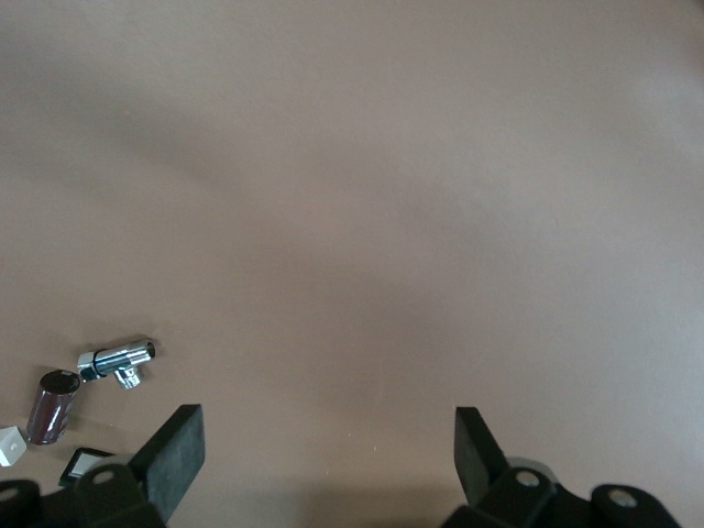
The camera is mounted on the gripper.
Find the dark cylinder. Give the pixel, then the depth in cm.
x=51, y=406, 36 centimeters
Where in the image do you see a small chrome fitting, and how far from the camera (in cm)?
x=117, y=361, 36 centimeters
